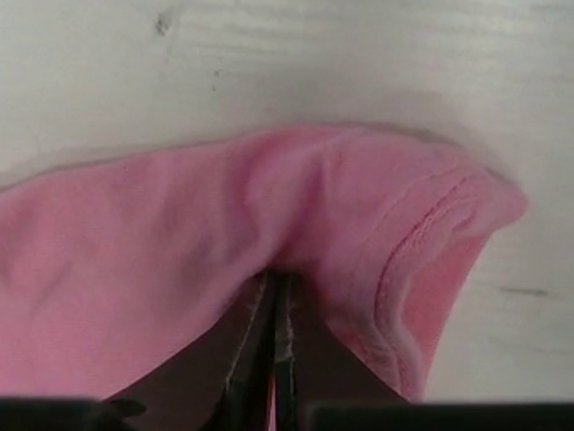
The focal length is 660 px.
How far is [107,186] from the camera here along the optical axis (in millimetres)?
144

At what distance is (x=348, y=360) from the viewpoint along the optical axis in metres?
0.10

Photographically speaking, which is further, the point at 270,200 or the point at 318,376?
the point at 270,200

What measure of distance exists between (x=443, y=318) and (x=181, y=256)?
6.0cm

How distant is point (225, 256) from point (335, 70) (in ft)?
0.15

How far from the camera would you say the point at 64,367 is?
162mm

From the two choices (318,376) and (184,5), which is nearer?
(318,376)

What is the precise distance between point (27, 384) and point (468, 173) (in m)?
0.12

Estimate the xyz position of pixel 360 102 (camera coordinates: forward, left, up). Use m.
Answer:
(0.134, -0.015, 0.023)

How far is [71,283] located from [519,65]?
10.8 cm

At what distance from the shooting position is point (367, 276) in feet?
0.46

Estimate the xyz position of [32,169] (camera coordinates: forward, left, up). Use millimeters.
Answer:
(147, 56, 10)

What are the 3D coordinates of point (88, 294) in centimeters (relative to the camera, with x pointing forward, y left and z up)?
(15.4, 4.6, -1.8)

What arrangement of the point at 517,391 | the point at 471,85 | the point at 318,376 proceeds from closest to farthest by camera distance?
the point at 318,376, the point at 471,85, the point at 517,391

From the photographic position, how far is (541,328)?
0.15 m

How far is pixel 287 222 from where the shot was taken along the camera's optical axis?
14.0 centimetres

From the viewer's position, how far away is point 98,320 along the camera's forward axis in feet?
0.51

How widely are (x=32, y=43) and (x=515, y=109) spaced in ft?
0.33

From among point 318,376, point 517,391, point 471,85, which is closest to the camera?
point 318,376

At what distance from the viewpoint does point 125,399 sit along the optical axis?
0.261ft

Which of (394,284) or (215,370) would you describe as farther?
(394,284)

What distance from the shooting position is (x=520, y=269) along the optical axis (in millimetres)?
144
